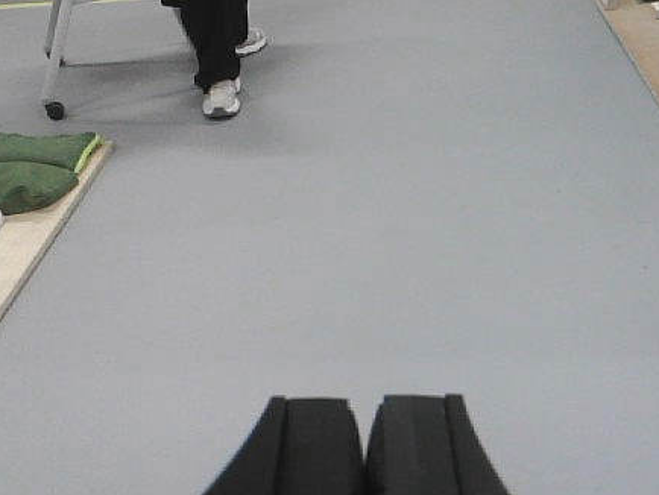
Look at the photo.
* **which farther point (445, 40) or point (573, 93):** point (445, 40)
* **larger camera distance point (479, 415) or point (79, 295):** point (79, 295)
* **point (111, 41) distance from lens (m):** 2.98
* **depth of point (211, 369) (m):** 1.40
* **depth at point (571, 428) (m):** 1.19
